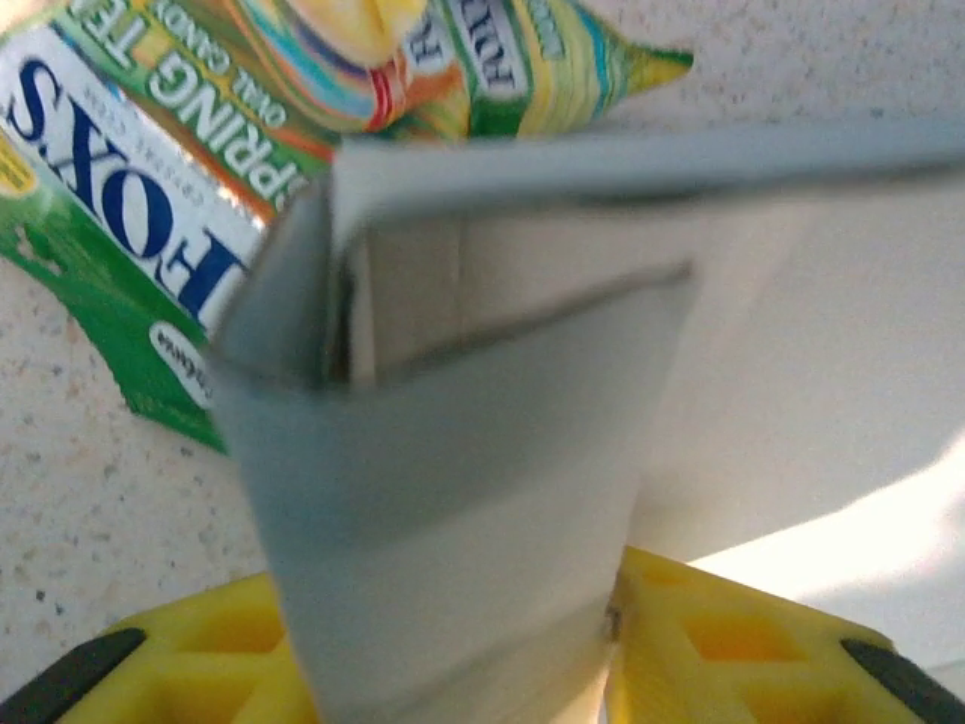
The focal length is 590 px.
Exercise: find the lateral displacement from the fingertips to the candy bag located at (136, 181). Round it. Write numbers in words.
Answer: Left by eight centimetres.
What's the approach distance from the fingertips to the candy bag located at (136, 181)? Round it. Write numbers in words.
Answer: Seven centimetres.
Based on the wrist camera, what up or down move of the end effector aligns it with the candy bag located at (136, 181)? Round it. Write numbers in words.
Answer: Up by five centimetres.
